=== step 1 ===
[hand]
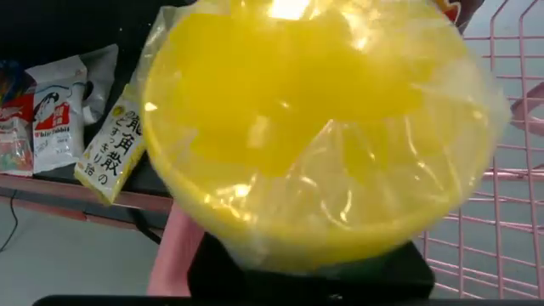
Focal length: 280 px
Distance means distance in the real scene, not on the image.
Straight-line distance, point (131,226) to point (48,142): 50 centimetres.
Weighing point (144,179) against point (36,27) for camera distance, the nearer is point (144,179).
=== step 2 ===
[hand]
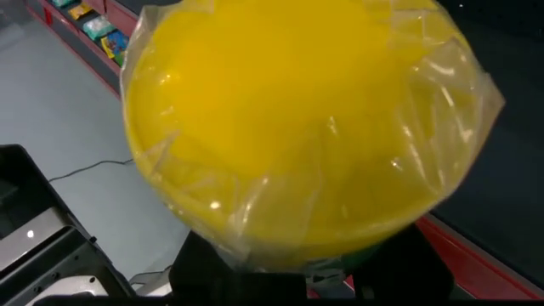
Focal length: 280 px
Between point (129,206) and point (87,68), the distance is 98 centimetres.
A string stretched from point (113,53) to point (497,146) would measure 116 centimetres.
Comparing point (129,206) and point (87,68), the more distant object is point (87,68).
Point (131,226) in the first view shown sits 94 centimetres from the camera.
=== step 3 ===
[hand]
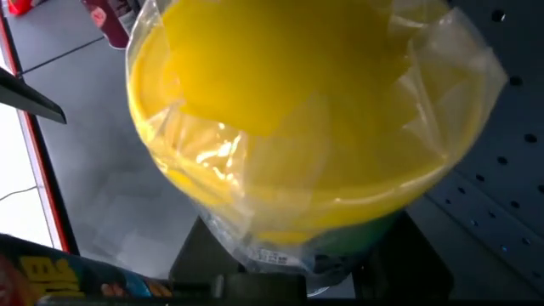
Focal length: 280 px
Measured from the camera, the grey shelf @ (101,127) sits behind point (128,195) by 5 centimetres.
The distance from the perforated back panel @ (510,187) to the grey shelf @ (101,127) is 38 centimetres.
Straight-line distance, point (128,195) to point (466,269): 30 centimetres.
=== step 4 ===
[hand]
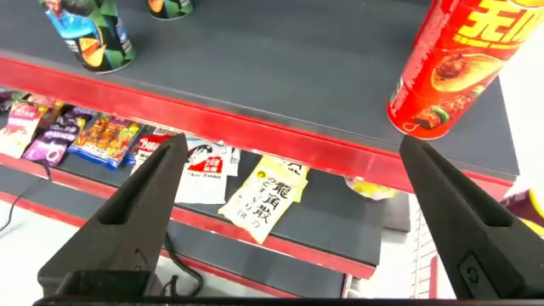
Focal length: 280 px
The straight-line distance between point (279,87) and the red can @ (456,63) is 17 centimetres.
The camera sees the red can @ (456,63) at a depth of 20 centimetres.
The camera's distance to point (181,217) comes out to 69 centimetres.
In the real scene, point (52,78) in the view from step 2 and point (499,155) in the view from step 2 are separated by 221 centimetres, point to point.
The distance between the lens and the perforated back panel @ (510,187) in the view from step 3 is 18 centimetres.
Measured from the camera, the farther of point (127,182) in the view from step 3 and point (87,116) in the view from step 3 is point (87,116) in the view from step 3.
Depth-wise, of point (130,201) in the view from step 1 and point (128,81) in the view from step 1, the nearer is point (130,201) in the view from step 1.
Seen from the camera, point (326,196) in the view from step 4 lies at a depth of 69 centimetres.
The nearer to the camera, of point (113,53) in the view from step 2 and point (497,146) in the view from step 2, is point (497,146) in the view from step 2.
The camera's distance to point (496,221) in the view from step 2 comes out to 23 centimetres.
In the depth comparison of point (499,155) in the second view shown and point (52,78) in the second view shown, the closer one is point (499,155) in the second view shown.
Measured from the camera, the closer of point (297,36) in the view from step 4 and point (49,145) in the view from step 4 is point (297,36) in the view from step 4.
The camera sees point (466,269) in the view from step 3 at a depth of 21 centimetres.
